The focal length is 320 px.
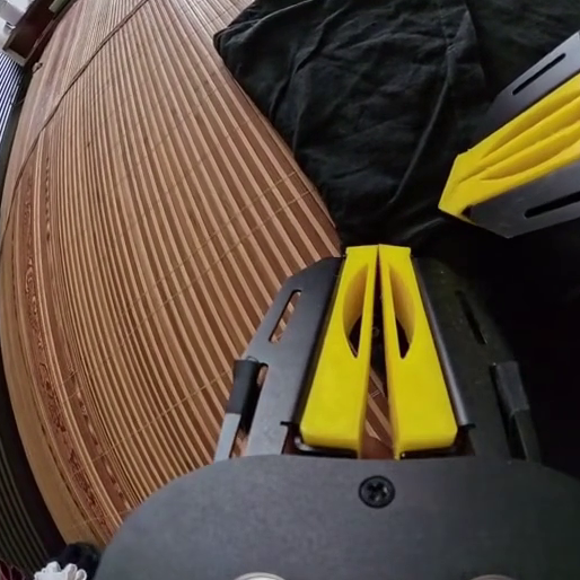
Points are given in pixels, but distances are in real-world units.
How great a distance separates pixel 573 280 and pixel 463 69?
0.635ft

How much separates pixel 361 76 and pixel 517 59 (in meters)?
0.148

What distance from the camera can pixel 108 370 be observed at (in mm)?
389

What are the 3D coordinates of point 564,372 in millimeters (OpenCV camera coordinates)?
(186, 66, 163)

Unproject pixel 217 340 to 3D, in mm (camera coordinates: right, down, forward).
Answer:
(-71, 48, 309)

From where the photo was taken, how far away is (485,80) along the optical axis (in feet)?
0.640

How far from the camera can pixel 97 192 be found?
447mm

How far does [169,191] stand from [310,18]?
0.260m

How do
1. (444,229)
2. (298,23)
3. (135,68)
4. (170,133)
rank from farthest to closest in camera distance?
(135,68) → (170,133) → (298,23) → (444,229)

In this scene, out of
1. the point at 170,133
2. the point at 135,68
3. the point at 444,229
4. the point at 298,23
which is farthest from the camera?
the point at 135,68

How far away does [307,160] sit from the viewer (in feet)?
0.853

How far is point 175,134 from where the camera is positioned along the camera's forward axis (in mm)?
374

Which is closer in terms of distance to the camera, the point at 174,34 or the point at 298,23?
the point at 298,23

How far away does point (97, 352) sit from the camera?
1.321 ft

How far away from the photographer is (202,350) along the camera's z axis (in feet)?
1.039

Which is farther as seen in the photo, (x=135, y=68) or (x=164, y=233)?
(x=135, y=68)

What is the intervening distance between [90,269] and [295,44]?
0.403m

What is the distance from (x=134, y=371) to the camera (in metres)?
0.364

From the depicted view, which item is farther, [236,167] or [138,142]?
[138,142]

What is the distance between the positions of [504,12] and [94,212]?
0.589m

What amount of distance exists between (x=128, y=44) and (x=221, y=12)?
0.275m

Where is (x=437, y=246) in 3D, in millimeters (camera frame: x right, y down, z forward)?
(107, -31, 214)

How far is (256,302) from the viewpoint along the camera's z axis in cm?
29.1
